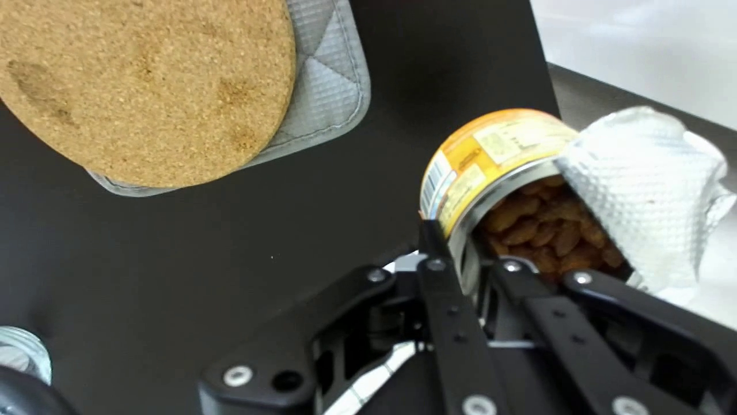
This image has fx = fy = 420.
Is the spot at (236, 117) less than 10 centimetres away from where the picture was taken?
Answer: Nope
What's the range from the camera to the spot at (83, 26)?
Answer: Its depth is about 24 centimetres.
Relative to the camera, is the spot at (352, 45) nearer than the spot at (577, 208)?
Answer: Nope
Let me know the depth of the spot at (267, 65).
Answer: Depth: 26 centimetres.
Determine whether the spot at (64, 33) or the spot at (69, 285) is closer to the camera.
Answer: Looks like the spot at (64, 33).
